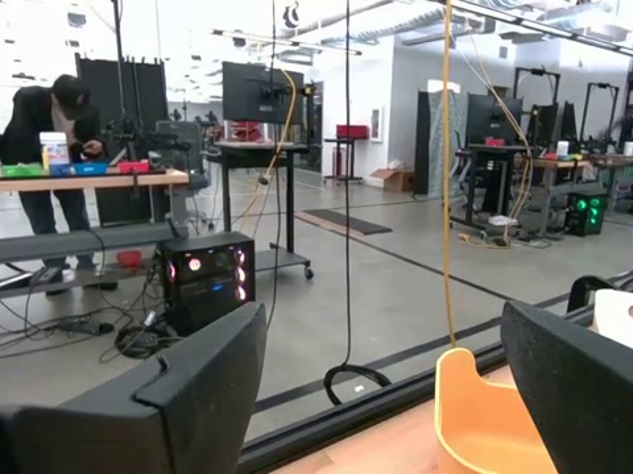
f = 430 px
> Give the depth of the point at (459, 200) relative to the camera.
396.9 cm.
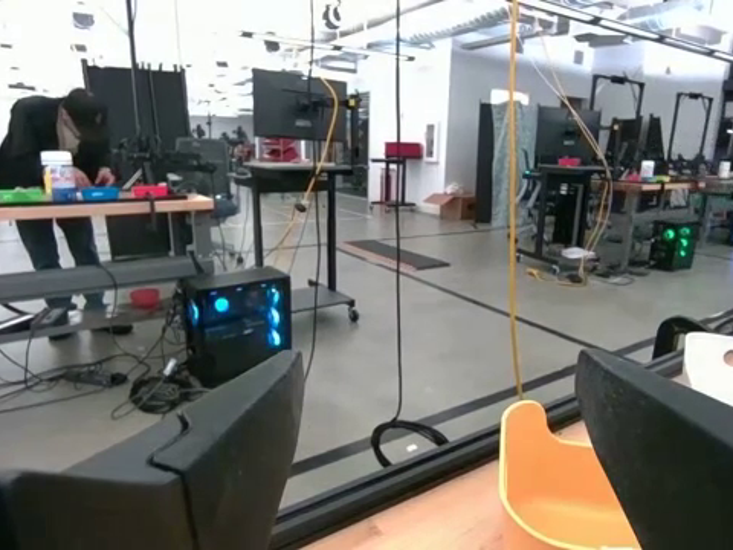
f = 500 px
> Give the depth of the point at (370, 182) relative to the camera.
526.5 cm.
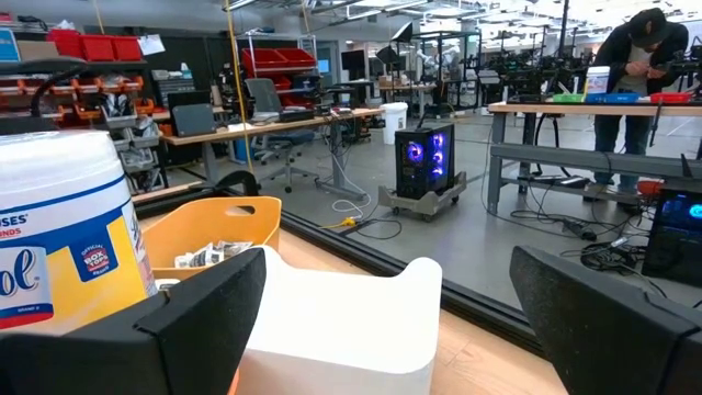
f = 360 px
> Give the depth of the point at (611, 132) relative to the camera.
232.2 cm.
